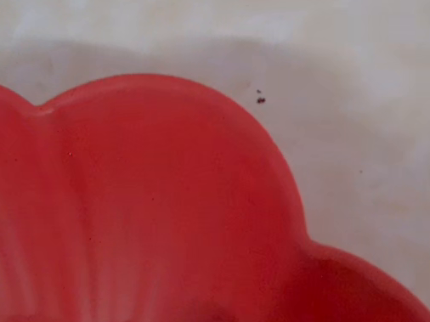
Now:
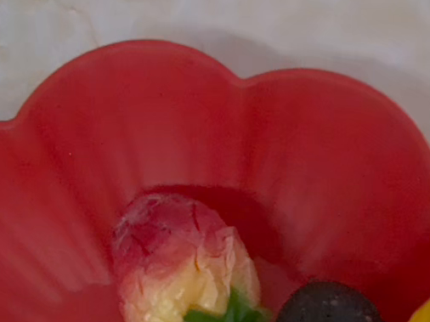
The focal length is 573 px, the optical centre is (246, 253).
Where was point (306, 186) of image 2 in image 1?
[152, 226]
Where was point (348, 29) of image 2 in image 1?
[222, 8]
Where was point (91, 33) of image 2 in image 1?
out of view
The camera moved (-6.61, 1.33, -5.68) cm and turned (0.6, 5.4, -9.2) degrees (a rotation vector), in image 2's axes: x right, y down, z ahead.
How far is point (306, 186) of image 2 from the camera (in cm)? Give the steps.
Same point in image 1: (152, 226)
Lens distortion: small
With the camera's turn undone = (152, 226) rotated by (-0.6, -5.4, 9.2) degrees = (101, 212)
Disparity in x = 101 - 306 = -205 px
Pixels from centre = 101 - 246 = -145 px
Depth = (focal length * move right - pixels from centre * move ahead) / disparity = (573 * (-6.61) - (-145) * (-5.68)) / (-205) = (-3787.53 - 823.6) / (-205) = -4611.13 / (-205) = 22.5 cm
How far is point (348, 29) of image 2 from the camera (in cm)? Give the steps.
Same point in image 1: (222, 8)
Lens distortion: small, but non-square pixels can throw off triangulation
Depth by eye ≈ 27.9 cm
